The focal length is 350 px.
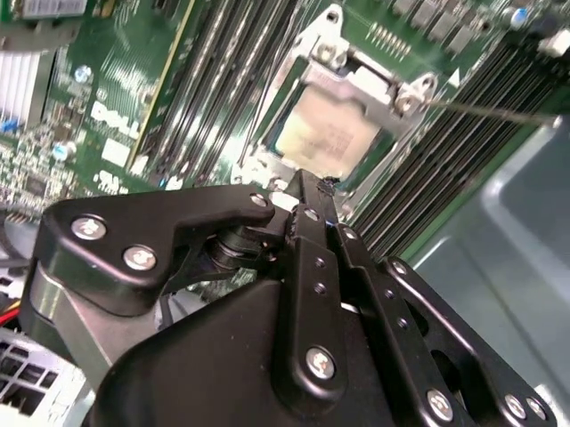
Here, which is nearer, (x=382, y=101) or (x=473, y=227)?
(x=382, y=101)

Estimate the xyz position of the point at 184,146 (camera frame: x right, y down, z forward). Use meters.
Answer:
(-0.053, -0.035, 0.188)

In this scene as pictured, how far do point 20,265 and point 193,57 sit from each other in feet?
0.542

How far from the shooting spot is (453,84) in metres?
0.170

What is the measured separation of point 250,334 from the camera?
0.069m

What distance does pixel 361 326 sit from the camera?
0.291 ft

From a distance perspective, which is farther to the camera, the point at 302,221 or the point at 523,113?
the point at 523,113

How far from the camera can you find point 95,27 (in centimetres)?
16.3

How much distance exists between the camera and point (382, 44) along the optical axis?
16.3cm

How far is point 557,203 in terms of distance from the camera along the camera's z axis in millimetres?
158

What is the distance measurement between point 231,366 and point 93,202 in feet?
0.148

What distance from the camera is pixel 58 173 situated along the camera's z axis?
0.203 m

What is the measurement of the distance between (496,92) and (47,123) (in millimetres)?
231

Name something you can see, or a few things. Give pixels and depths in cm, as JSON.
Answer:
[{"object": "thin metal locking lever", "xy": [490, 110], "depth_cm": 17.4}, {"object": "cpu cover", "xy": [389, 92], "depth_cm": 17.1}]

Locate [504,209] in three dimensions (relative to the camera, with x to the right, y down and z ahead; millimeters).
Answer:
(114, -1, 181)

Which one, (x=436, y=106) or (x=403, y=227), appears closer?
(x=436, y=106)

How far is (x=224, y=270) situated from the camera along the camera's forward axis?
0.353 feet

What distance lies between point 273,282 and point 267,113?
0.376 ft
